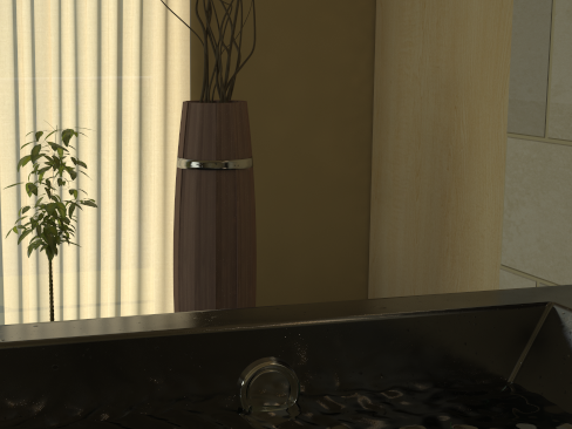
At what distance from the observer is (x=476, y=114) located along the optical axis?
3.21 meters

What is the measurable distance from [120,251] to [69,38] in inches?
29.3

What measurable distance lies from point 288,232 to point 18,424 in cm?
254

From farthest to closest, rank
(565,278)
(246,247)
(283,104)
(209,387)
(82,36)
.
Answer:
1. (283,104)
2. (82,36)
3. (246,247)
4. (565,278)
5. (209,387)

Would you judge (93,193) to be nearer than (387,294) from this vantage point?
Yes

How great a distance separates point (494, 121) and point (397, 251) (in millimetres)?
761

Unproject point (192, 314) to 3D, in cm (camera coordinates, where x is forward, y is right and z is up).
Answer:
(147, -13, -14)

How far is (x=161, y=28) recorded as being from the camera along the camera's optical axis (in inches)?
139

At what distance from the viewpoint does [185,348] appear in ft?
4.56

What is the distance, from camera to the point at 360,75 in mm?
3835

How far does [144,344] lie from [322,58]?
2531mm

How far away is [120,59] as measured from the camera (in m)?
3.47

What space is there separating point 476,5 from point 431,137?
48 centimetres

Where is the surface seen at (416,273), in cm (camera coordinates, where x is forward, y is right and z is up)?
(361, 44, -20)

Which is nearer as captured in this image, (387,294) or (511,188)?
(511,188)

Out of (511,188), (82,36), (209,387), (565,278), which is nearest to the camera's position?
(209,387)

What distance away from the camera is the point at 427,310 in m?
1.52

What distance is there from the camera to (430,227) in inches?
138

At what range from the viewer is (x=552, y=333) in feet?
5.09

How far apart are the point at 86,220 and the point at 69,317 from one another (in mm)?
344

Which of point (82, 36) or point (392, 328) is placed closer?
point (392, 328)

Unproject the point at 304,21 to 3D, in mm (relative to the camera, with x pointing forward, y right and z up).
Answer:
(3726, 62, 683)

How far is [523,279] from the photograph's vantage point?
2424mm
